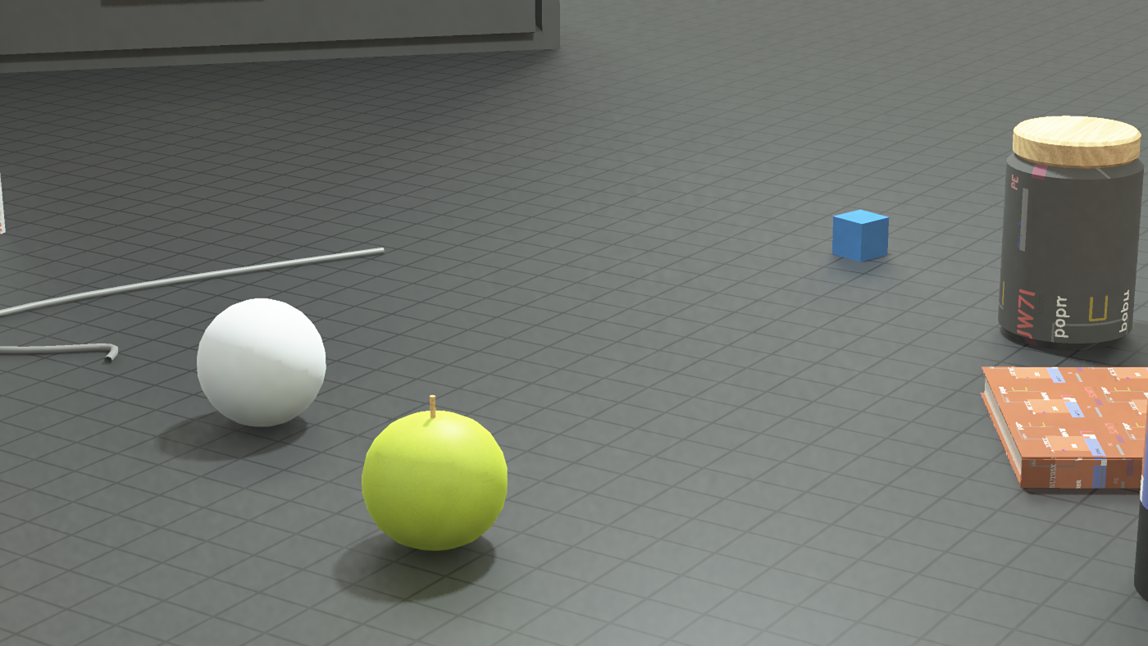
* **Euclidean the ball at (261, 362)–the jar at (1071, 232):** 1.5 ft
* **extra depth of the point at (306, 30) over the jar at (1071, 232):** 2.8 ft
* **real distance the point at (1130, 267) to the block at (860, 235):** 0.7 ft
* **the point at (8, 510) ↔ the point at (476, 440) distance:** 0.8 ft
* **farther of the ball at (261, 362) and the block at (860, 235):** the block
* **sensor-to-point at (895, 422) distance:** 3.8 ft
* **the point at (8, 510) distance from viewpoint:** 3.4 ft
